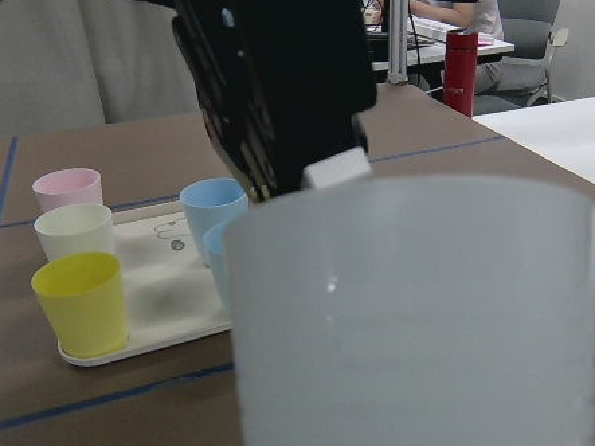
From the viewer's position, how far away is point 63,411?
0.534m

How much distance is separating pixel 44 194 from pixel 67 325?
21.9cm

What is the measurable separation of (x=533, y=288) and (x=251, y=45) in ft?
0.346

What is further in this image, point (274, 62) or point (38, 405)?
point (38, 405)

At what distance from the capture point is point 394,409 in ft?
0.446

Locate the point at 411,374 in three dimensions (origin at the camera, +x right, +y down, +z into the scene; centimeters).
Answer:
(2.5, 3.3, 13.4)

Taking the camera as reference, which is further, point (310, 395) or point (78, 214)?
point (78, 214)

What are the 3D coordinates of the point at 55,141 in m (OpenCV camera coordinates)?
(-0.441, -0.148, 1.172)

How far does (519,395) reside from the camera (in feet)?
0.444

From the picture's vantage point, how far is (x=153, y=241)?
0.796 meters

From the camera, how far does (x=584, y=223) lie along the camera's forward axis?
0.478 ft

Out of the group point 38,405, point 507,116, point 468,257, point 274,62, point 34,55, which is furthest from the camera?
point 34,55

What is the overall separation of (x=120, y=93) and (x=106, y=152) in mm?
756

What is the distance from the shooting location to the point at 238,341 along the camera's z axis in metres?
0.165

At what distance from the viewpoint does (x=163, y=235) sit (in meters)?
0.805

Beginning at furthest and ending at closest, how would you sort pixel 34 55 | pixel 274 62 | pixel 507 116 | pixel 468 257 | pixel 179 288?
pixel 34 55 > pixel 507 116 > pixel 179 288 > pixel 274 62 > pixel 468 257

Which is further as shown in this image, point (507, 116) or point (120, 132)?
point (507, 116)

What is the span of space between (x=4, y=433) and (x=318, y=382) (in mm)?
467

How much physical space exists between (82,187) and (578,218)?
720 mm

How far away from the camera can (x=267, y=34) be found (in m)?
0.183

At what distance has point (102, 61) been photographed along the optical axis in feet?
5.734

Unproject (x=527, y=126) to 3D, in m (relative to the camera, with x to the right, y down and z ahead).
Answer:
(0.522, -0.219, 1.394)

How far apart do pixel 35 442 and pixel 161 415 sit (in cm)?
9.9
